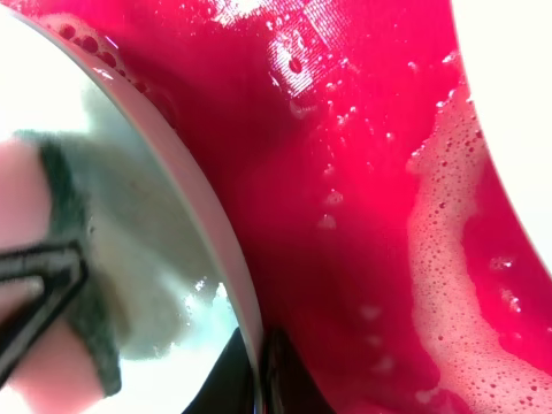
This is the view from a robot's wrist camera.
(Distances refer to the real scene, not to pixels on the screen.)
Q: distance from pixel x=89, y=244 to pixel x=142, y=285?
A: roughly 0.02 m
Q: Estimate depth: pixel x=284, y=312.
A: roughly 0.09 m
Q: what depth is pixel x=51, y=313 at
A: roughly 0.09 m
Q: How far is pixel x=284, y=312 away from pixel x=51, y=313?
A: roughly 0.06 m
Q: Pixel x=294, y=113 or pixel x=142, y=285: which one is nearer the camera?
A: pixel x=294, y=113
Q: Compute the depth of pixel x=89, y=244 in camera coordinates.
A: roughly 0.11 m
